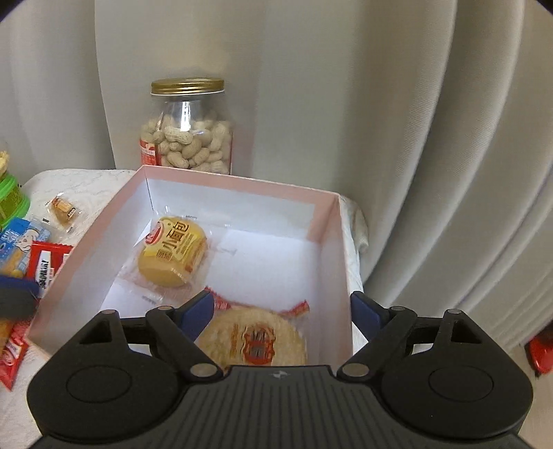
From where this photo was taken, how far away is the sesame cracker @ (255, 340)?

17.1 cm

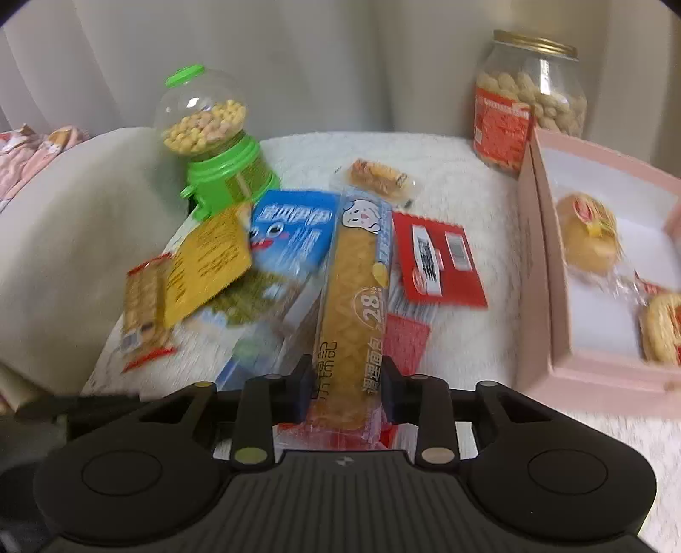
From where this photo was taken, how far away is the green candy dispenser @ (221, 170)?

25.1 cm

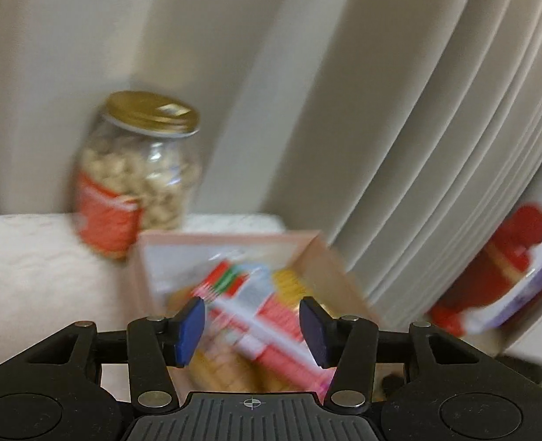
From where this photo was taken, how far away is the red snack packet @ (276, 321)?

25.1 cm

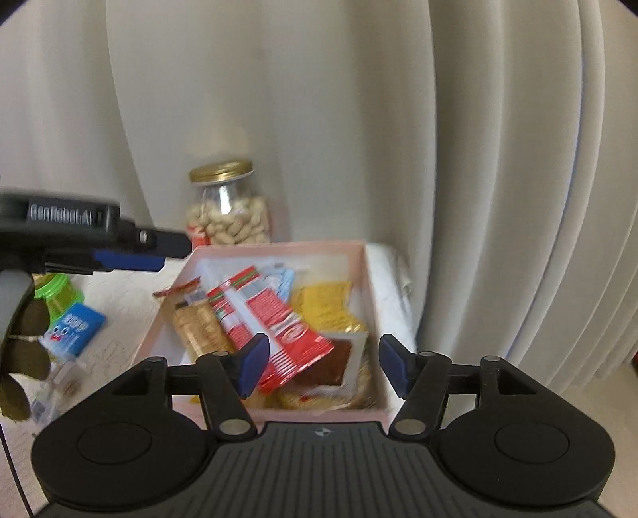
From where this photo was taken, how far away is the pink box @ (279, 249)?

32.1 cm

